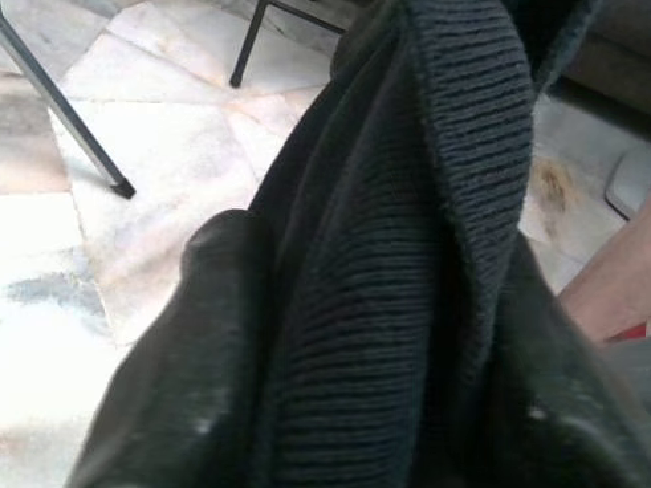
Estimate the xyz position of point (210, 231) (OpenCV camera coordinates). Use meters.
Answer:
(-0.020, -0.002, 0.089)

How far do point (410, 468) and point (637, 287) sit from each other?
601 mm

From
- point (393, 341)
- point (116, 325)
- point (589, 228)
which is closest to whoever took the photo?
point (393, 341)

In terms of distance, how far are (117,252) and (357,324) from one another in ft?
2.737

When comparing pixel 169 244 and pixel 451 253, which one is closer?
pixel 451 253

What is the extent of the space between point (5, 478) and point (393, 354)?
749 mm

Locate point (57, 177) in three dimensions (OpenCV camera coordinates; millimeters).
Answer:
(-452, -112, 868)

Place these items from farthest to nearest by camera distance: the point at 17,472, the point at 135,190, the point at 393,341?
the point at 135,190
the point at 17,472
the point at 393,341

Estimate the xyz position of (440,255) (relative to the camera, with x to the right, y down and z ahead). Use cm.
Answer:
(1.3, 0.1, 6.0)

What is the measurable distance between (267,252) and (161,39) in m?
1.175

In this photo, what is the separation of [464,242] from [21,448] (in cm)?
75.9

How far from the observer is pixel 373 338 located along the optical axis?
5.7 cm

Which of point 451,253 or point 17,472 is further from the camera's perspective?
point 17,472

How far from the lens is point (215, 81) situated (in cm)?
108.2

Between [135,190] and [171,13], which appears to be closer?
[135,190]

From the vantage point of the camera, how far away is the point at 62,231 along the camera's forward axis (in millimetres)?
818

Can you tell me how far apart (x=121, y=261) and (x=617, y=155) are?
1137 millimetres

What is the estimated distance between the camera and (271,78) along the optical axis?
112.7 cm

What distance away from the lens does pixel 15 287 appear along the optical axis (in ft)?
2.475

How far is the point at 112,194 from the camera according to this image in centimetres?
87.7

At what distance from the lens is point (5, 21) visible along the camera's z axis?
683mm

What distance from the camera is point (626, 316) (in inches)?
22.83

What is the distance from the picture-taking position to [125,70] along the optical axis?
1.037 m
